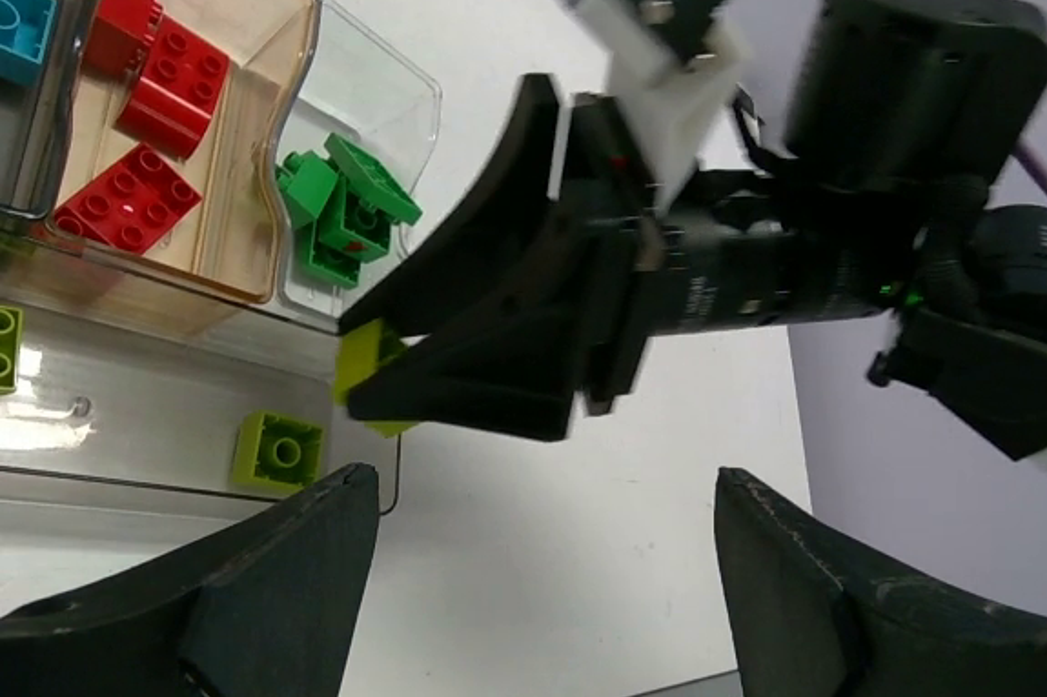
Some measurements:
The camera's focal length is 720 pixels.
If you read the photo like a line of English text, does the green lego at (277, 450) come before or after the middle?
Before
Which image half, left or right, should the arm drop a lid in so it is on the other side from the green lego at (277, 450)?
Right
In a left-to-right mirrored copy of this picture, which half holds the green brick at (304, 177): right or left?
Right
